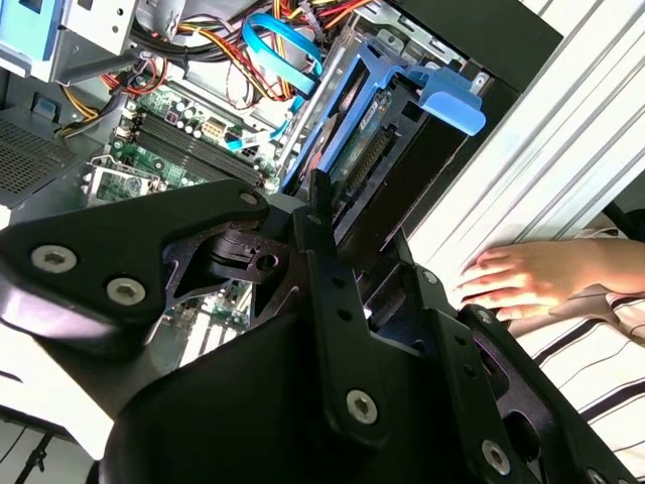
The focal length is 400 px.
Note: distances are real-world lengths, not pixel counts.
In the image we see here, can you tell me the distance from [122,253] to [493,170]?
447mm

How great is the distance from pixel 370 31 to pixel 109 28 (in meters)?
0.151

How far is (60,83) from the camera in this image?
251mm

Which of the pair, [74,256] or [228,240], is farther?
[228,240]

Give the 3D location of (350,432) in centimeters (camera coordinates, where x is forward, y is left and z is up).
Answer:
(6.1, -0.4, -2.9)

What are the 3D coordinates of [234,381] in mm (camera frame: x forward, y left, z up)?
(67, 15, -24)

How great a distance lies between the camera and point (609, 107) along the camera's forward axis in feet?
1.353

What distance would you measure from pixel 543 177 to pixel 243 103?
34.2 centimetres

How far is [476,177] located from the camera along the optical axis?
45.2 cm

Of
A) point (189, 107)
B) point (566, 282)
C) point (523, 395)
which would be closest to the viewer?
point (523, 395)

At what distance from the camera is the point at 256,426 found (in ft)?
0.202

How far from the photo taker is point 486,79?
0.783 ft

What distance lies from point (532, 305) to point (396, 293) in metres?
0.424

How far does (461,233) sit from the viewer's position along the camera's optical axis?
489 millimetres

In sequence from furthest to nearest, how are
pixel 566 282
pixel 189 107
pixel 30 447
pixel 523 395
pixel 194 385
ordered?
1. pixel 30 447
2. pixel 566 282
3. pixel 189 107
4. pixel 523 395
5. pixel 194 385

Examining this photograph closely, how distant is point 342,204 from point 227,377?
85 mm

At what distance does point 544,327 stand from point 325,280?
2.133 ft

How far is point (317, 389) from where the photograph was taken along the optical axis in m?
0.067

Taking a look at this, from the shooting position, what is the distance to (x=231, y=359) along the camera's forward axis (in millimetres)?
70

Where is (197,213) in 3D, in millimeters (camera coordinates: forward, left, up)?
(95, 30, 6)

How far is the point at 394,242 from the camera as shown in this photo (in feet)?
0.456

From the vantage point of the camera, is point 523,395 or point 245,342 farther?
point 523,395

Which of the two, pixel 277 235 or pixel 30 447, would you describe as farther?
pixel 30 447
